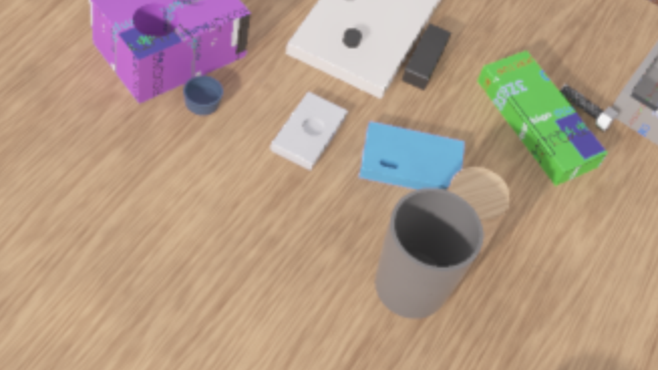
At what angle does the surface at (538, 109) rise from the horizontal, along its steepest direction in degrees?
0

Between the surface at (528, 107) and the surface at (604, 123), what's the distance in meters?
0.07

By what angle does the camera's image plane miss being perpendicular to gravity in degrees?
34

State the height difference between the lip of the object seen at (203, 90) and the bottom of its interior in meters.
0.01

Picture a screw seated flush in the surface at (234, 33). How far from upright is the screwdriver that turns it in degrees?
90

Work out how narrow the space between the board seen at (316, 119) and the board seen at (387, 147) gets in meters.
0.02

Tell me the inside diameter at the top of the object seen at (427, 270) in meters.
0.06

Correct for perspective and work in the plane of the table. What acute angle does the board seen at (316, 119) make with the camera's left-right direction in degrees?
63

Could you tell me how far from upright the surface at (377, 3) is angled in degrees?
90

